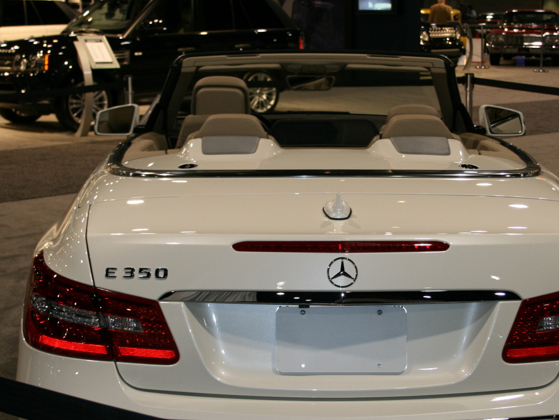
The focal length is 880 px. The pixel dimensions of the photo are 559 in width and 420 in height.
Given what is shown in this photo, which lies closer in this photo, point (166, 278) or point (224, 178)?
point (166, 278)

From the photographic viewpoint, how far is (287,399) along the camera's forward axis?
82.8 inches

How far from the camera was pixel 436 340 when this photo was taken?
2.15m

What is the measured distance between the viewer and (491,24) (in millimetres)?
25398

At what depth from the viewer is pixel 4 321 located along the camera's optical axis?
4738 mm

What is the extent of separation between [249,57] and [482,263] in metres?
2.17

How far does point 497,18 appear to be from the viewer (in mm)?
33164

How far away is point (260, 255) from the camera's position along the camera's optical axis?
6.98 ft

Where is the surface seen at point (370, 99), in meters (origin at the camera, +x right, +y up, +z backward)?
(1.74, 2.11, -16.79)

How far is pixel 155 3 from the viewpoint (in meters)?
12.7

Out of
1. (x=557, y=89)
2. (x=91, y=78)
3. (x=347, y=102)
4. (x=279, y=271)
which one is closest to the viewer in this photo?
(x=279, y=271)

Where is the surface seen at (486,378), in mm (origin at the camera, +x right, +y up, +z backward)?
(503, -409, -2122)

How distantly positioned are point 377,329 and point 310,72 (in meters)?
2.13

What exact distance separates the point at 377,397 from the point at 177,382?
1.59 feet

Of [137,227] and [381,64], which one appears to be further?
[381,64]

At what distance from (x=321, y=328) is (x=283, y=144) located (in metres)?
1.42

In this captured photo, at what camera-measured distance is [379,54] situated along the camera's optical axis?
398cm

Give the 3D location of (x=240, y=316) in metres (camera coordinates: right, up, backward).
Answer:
(-0.10, -0.26, -2.16)

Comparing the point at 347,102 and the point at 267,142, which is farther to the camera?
the point at 347,102

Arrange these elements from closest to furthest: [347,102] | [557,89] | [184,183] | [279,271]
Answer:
[279,271] → [184,183] → [557,89] → [347,102]

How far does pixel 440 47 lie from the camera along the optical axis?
70.9 feet

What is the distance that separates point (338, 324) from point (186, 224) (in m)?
0.46

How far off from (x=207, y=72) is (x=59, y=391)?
7.31ft
